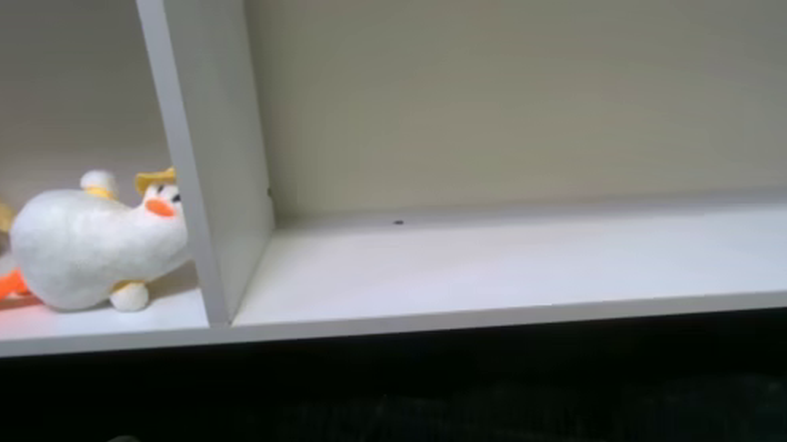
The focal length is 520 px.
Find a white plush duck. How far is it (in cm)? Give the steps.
Pixel: (91, 247)
Edge pixels: (57, 192), (63, 309)
Apparent size = sqrt((63 - 57)**2 + (309 - 192)**2) = 117 px
Real size ~ 7.5 cm
Depth = focal length * real size / apparent size = 520 * 7.5 / 117 = 33.3 cm
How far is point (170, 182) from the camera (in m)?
0.337
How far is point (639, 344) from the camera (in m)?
0.433
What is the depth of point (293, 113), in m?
0.438
